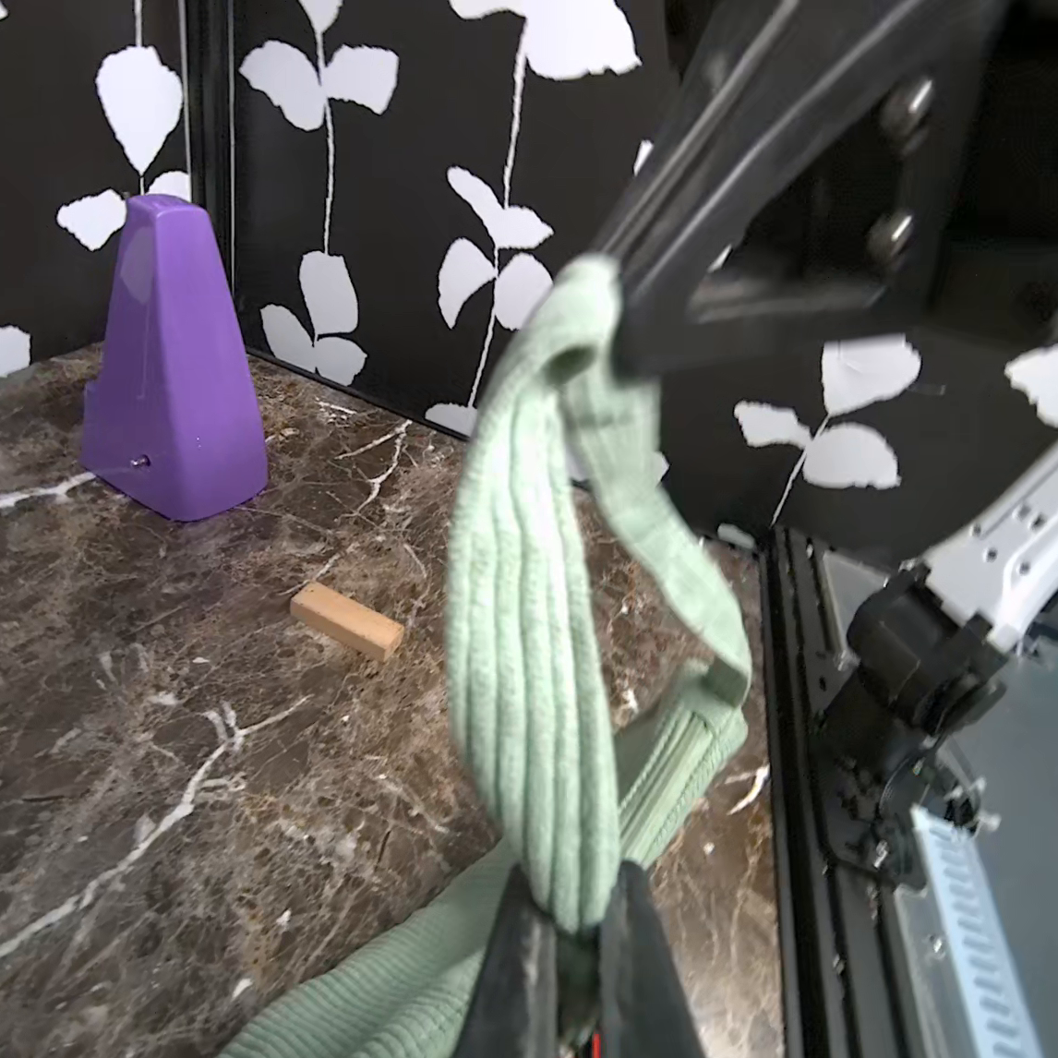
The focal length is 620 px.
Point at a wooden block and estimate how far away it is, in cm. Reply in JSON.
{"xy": [321, 609], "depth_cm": 42.8}
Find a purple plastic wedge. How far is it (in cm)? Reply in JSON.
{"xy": [174, 421], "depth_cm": 43.5}
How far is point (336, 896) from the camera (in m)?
0.309
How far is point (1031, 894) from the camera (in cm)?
44.0
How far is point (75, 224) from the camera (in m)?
0.573
